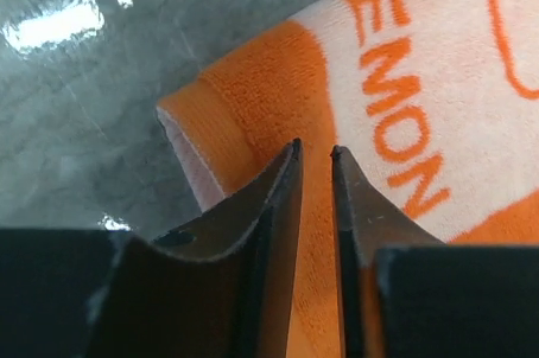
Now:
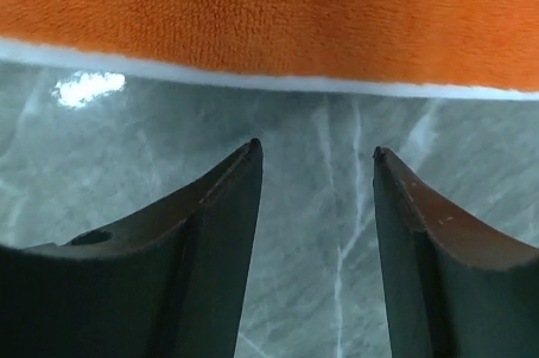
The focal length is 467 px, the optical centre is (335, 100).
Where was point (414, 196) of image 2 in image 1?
on the gripper
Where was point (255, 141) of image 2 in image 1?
on the gripper
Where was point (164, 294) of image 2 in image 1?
on the gripper
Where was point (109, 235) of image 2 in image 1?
on the gripper
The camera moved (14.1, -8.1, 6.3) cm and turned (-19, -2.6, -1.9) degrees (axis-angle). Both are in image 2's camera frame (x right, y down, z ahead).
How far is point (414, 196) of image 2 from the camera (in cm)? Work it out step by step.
Match in image 1: it moves with the camera, so can't triangulate
Depth by eye: about 10.0 cm
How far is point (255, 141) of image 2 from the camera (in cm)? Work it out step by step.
Match in image 1: it moves with the camera, so can't triangulate
Depth by eye: about 15.0 cm
